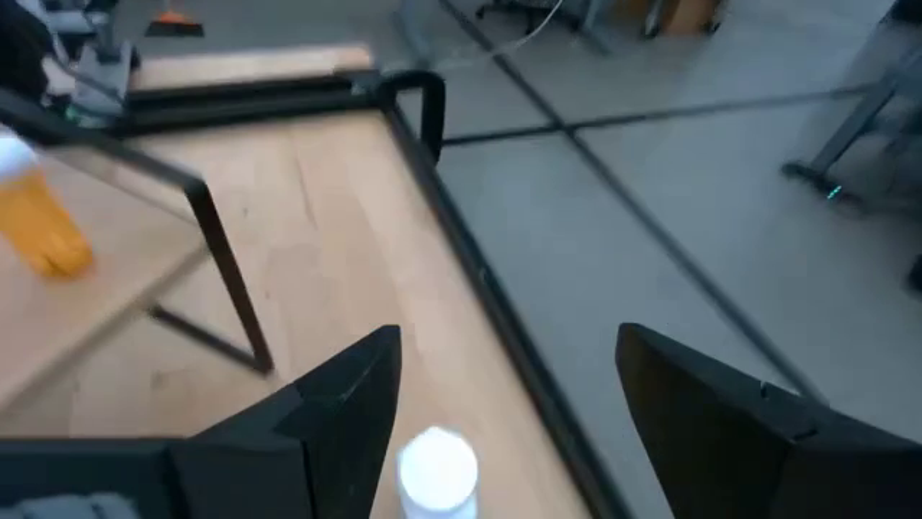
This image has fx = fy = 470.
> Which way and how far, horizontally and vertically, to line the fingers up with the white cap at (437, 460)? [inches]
0.9 in to the left, 4.7 in down.
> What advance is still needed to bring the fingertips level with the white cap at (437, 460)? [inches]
3.4 in.
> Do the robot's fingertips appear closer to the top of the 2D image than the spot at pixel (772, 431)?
Yes.
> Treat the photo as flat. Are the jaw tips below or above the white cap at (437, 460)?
Above.
